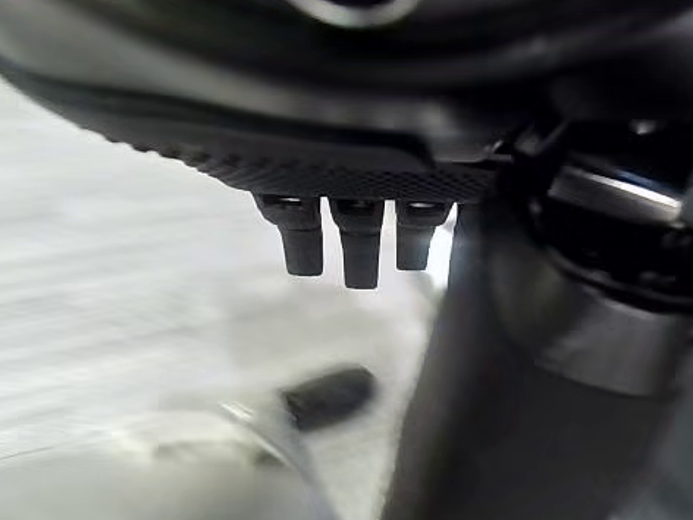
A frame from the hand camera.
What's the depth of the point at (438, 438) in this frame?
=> About 7.9 cm
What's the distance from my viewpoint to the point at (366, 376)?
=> About 55.7 cm
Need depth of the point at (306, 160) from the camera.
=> About 6.8 cm
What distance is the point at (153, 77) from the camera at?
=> About 5.4 cm
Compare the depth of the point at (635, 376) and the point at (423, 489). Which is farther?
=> The point at (423, 489)
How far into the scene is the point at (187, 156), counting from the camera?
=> About 7.1 cm
